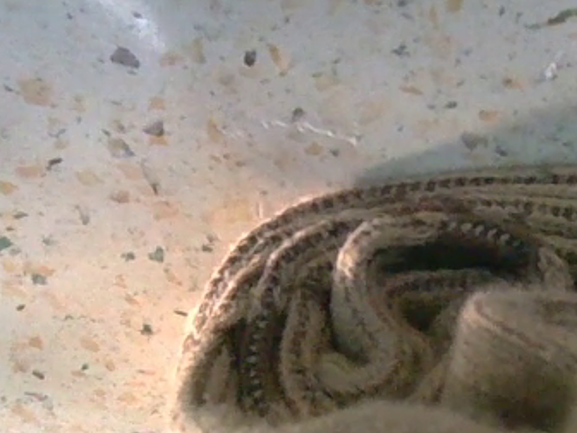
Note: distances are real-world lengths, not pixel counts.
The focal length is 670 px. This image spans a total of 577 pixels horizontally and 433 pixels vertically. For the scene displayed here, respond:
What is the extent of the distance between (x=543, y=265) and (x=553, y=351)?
0.58 inches

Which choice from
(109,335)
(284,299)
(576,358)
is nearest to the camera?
(576,358)

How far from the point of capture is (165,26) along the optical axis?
0.242 ft

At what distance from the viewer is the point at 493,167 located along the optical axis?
0.081 m

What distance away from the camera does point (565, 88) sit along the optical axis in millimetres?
73

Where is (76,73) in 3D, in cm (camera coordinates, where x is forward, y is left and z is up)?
(7.8, 2.3, 1.6)

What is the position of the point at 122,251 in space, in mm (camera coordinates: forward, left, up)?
(94, 22, -5)

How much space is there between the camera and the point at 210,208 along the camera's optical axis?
0.291 feet

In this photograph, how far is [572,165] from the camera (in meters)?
0.080

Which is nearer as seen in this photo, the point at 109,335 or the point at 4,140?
the point at 4,140

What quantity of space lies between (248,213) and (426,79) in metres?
0.029

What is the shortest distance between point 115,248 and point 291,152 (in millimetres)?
29

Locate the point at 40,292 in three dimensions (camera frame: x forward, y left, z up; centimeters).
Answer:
(10.1, 3.5, -1.1)

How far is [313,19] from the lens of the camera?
0.071 metres

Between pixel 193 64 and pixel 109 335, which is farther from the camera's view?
pixel 109 335

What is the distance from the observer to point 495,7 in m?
0.068

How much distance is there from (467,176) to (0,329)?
0.237ft

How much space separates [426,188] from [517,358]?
26 mm

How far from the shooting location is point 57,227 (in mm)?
93

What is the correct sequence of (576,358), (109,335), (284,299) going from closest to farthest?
(576,358) → (284,299) → (109,335)

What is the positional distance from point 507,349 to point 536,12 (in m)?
0.036

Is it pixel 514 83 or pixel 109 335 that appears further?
pixel 109 335

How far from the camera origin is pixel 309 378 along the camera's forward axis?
0.241 ft
